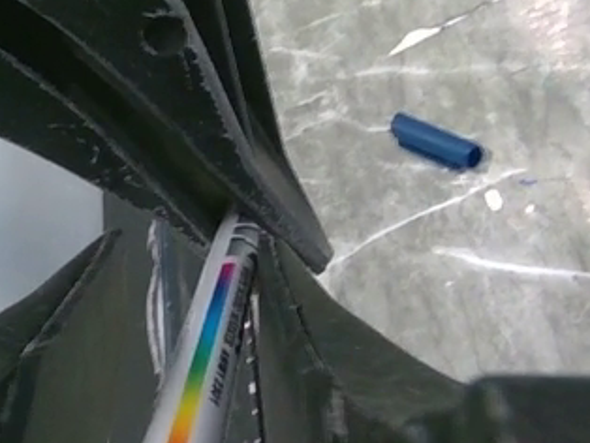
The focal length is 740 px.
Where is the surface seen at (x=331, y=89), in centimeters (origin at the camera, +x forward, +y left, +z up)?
(36.8, -1.8, 6.6)

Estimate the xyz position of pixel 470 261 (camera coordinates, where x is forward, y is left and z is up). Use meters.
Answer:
(0.304, -0.069, -0.015)

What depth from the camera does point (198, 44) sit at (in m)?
0.130

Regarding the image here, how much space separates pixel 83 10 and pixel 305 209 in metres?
0.081

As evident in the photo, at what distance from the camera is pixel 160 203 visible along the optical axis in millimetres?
154

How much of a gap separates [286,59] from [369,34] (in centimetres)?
5.4

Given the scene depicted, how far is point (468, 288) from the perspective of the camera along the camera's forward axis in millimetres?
302

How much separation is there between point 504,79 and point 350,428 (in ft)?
0.883

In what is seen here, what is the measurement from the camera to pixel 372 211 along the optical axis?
0.339m

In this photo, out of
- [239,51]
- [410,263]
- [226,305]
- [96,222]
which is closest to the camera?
[226,305]

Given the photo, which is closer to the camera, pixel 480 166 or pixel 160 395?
pixel 160 395

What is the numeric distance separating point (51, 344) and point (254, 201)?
0.237 ft

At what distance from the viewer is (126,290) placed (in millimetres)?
438

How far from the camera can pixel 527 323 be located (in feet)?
0.936

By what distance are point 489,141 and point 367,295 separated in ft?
0.275

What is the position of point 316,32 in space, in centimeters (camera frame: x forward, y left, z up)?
(38.2, -1.1, 9.8)

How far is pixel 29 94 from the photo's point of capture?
12.5cm

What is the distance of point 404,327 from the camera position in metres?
0.317

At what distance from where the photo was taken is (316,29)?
0.382 m

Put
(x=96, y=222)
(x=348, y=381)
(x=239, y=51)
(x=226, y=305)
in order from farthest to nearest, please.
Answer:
(x=96, y=222) → (x=239, y=51) → (x=226, y=305) → (x=348, y=381)

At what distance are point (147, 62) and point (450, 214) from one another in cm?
20.7

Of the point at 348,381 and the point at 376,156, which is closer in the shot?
the point at 348,381

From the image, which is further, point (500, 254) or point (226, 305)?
point (500, 254)
